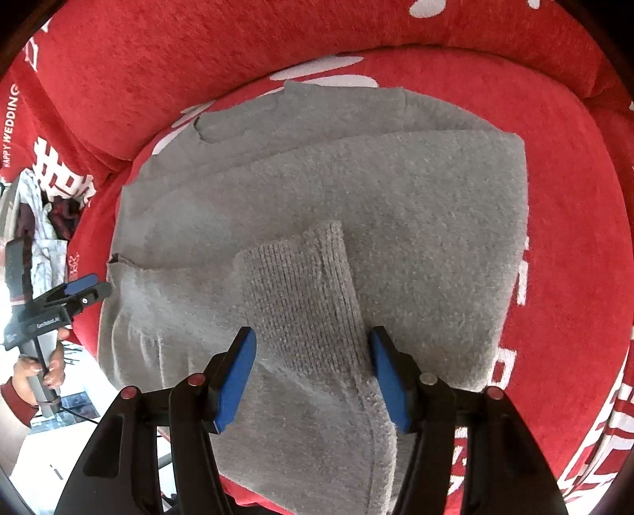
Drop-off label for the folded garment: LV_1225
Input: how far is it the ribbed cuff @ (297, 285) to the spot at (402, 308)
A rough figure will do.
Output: It comes to 57 mm.
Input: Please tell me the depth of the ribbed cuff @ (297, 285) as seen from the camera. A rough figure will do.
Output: Its depth is about 132 mm.
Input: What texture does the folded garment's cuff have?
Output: Ribbed knit
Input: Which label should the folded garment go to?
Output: LV_1225
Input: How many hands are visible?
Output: One
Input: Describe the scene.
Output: A folded grey knit garment lies on a red surface with white printed markings. Two black gripper jaws with blue pads reach in from the bottom. At the left edge, a hand holds another black device with a similar blue-padded tip.
